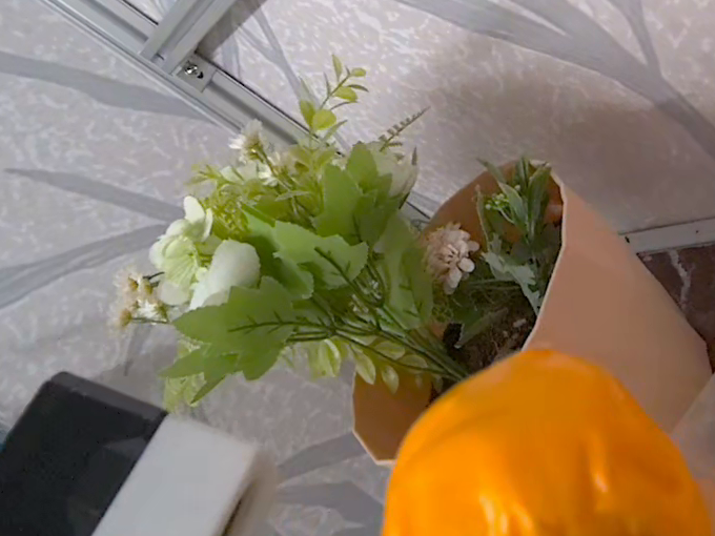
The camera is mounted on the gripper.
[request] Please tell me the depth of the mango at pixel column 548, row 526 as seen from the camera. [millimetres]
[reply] About 71 millimetres.
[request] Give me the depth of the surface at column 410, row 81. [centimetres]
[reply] About 59.7 centimetres.
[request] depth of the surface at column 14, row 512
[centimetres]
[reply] About 15.7 centimetres.
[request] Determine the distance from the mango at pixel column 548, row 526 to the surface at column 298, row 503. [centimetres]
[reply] About 72.3 centimetres.
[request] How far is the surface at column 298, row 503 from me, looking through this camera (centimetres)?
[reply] About 76.6 centimetres.
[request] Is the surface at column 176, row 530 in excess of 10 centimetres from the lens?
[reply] Yes.
